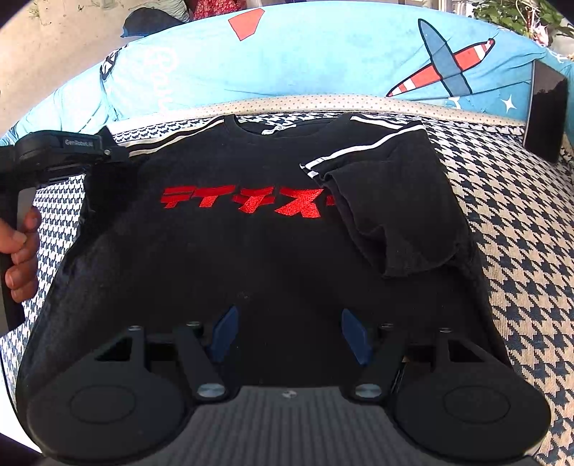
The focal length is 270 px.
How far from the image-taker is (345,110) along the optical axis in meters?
0.337

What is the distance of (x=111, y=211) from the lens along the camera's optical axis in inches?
10.39

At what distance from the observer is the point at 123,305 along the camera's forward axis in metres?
0.187

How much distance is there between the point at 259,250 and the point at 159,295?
0.287ft

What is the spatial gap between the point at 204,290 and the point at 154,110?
17.25 inches

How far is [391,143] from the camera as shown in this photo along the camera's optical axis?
246 mm

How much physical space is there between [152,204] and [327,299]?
21.2 cm

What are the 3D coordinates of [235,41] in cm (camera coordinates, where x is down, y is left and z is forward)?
(-33.3, 8.5, 32.6)

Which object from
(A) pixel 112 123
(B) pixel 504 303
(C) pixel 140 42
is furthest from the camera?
(A) pixel 112 123

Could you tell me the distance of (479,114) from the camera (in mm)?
285

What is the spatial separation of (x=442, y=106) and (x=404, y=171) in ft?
0.658

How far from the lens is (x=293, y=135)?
0.285m

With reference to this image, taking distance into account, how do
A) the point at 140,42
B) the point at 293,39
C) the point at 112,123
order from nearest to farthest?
the point at 293,39 < the point at 140,42 < the point at 112,123

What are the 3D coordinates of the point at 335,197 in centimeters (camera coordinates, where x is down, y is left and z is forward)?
(-4.0, -3.6, 20.1)

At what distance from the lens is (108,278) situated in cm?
20.9

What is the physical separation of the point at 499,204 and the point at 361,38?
0.961 feet

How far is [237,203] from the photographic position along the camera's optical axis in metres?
0.237

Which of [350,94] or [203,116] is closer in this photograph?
[350,94]

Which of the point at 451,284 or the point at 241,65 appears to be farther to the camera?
the point at 241,65

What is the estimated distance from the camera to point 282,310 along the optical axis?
0.171 meters

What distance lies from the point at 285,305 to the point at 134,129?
0.483 metres

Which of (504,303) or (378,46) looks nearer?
(504,303)

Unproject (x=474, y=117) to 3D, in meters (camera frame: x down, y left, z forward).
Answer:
(-0.192, -0.271, 0.285)
